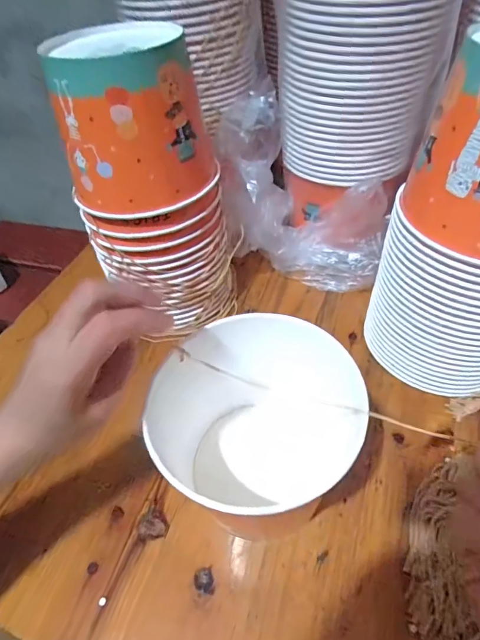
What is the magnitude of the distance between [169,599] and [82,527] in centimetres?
10.8

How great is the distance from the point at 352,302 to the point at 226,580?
0.36m

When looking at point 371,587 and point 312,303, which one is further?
point 312,303

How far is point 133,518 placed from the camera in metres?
0.37

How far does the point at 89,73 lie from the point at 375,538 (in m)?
0.46

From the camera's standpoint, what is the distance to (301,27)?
42.9 centimetres

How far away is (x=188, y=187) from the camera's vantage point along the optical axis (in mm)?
411

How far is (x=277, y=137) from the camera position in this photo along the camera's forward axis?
51.7cm

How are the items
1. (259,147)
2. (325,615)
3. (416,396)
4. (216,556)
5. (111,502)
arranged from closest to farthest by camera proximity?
1. (325,615)
2. (216,556)
3. (111,502)
4. (416,396)
5. (259,147)

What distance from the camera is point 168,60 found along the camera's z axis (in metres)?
0.34

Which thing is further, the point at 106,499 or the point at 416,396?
the point at 416,396

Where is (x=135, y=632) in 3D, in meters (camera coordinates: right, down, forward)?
(-0.083, 0.249, 0.315)

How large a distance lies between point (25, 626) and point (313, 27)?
628 mm

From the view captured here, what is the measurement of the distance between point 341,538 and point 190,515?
137 millimetres

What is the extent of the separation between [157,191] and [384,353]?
0.31 metres

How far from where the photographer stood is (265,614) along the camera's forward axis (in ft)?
1.04

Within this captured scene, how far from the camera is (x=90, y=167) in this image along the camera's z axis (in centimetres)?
37.7

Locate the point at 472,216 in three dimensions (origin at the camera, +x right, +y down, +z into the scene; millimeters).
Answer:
(178, -79, 303)

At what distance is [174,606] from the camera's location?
0.33 metres

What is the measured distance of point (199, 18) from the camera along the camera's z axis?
45.6 centimetres

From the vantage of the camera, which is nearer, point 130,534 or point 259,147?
point 130,534

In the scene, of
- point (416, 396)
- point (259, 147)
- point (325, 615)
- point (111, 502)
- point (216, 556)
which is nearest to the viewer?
point (325, 615)

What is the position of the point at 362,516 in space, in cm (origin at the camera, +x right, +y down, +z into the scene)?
(11.2, 17.9, 36.1)
